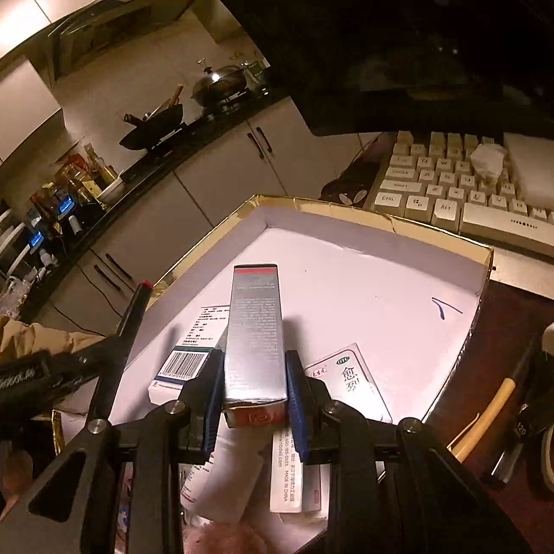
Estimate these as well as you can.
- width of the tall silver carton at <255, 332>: 3 centimeters
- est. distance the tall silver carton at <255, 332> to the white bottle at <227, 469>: 7 centimeters
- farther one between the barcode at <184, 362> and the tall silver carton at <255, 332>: the barcode
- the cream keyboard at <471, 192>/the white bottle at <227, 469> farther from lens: the cream keyboard
